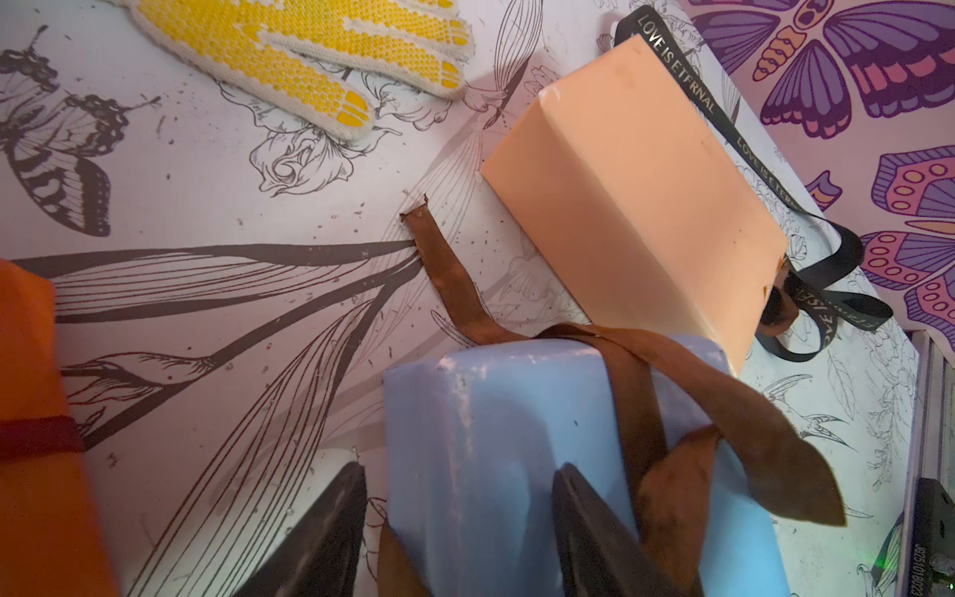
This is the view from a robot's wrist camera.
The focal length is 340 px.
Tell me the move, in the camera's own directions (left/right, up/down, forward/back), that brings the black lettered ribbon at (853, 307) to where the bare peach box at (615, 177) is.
Left by 32.2 centimetres; up by 6.9 centimetres; back by 17.0 centimetres.
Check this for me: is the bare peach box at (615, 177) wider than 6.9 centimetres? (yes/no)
Yes.
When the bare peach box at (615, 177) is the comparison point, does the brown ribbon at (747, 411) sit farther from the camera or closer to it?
Closer.
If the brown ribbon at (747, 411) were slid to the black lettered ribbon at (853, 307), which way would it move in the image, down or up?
Up.
